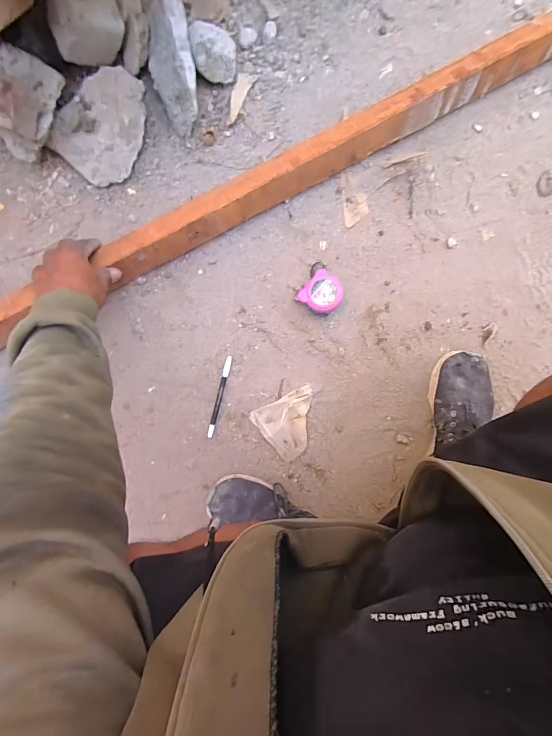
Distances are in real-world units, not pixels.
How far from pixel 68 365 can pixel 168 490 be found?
0.357 meters

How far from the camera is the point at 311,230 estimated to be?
23.94 inches

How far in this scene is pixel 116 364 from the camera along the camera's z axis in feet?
1.931

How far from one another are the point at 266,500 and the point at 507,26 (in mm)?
932

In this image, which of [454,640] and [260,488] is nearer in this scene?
[454,640]

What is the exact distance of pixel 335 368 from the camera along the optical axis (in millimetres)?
621

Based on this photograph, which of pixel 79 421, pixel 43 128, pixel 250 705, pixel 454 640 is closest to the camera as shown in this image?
pixel 250 705

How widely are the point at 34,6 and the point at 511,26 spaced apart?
762 millimetres

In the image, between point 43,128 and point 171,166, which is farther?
point 171,166

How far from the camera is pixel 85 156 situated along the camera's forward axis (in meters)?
0.554

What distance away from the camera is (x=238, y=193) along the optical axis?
1.740 ft

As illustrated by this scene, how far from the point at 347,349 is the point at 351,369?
0.118ft

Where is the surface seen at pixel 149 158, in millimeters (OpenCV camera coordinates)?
(-209, -347, 573)

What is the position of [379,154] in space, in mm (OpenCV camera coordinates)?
(183, -376, 613)

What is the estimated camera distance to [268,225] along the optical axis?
1.964 ft

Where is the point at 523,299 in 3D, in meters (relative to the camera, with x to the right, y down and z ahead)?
(0.461, -0.127, 0.645)

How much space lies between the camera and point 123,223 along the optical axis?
23.06 inches

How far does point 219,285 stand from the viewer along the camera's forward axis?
1.974ft

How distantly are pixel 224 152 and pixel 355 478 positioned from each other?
0.624 metres

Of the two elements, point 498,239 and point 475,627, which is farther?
point 498,239

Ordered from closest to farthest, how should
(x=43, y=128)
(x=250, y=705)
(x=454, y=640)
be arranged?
(x=250, y=705), (x=454, y=640), (x=43, y=128)

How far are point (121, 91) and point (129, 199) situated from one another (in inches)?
5.86

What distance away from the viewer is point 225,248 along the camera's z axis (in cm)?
59.5
